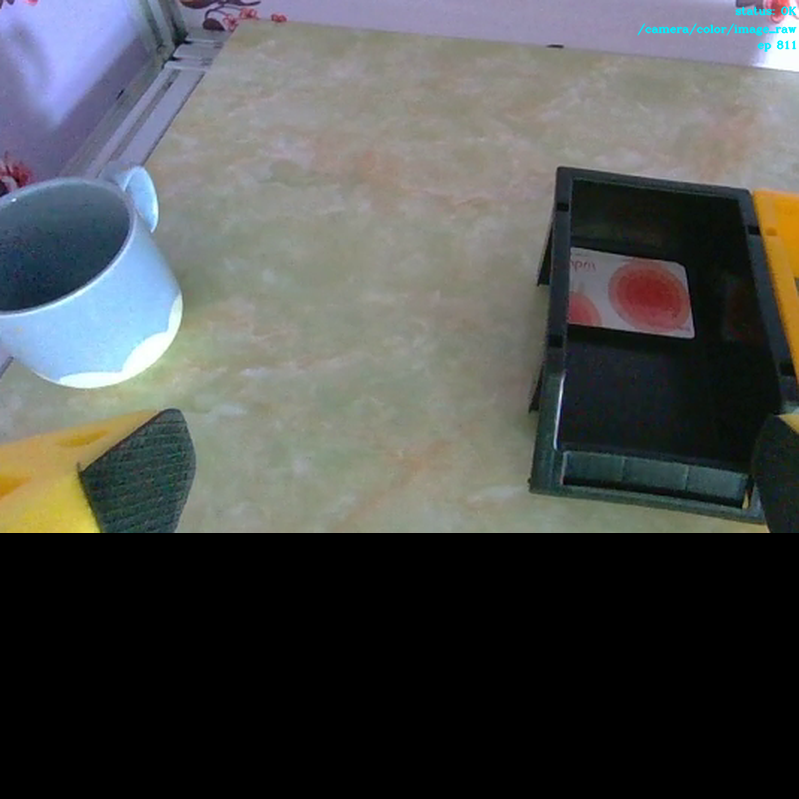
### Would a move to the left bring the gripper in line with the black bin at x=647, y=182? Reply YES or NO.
NO.

